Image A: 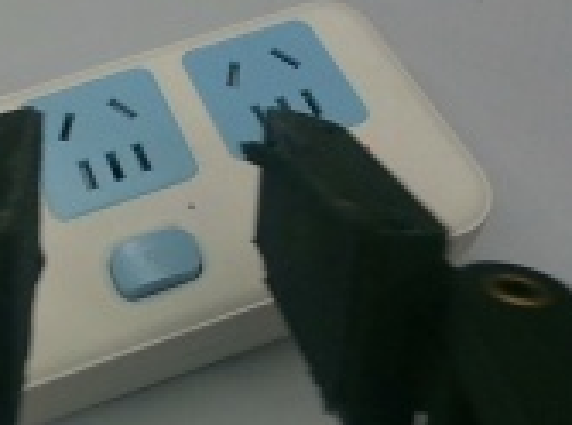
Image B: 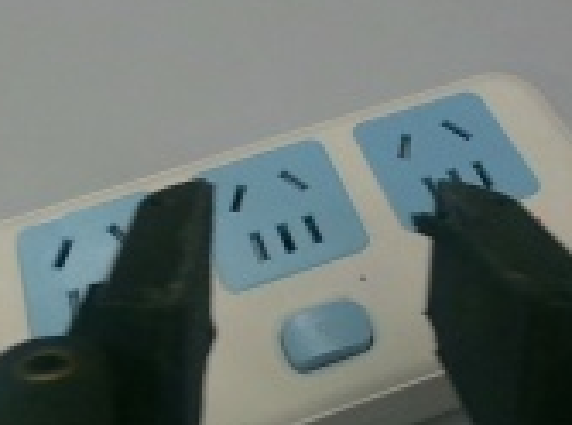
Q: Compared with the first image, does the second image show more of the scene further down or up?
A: up
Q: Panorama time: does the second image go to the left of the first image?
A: yes
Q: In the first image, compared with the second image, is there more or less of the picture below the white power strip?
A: more
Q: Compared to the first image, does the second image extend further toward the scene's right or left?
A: left
